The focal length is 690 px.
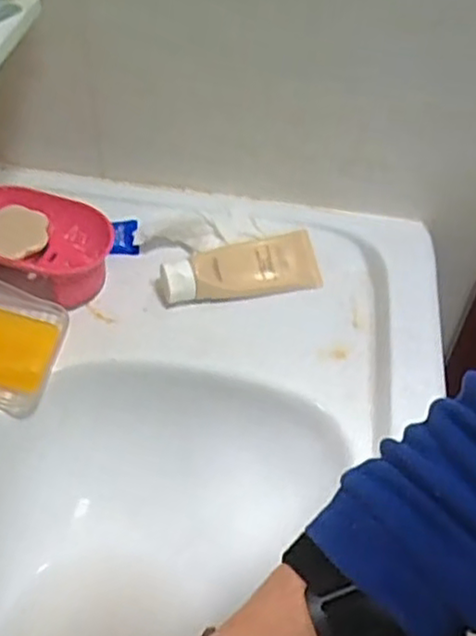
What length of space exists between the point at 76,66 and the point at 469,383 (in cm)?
48.0

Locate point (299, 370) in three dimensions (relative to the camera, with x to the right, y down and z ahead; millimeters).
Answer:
(57, 48, 636)

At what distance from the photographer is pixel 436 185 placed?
706mm

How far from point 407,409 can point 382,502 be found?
0.27 metres

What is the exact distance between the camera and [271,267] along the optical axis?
68.4 cm

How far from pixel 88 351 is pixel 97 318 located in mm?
41

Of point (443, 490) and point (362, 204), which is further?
point (362, 204)

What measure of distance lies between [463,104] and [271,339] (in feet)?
0.92

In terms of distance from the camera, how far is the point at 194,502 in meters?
0.63

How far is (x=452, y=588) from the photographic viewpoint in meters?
0.31

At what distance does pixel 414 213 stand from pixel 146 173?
0.29 metres

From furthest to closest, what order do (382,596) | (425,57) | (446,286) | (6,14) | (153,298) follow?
(446,286), (153,298), (425,57), (6,14), (382,596)

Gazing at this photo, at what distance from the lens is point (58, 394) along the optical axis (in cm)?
62.2

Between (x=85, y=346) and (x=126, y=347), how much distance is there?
37 millimetres

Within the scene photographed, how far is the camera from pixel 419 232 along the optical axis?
2.402 feet

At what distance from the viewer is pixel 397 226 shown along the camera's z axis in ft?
2.42

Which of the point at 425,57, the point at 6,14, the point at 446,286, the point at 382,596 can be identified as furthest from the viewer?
the point at 446,286

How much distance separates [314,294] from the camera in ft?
2.28

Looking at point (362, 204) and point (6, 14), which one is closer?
point (6, 14)

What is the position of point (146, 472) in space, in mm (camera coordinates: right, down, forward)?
(-83, 141, 632)

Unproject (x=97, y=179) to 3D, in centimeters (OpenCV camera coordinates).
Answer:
(-15.1, -14.9, 75.4)

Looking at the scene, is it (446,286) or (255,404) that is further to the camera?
(446,286)

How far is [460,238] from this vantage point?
748 millimetres
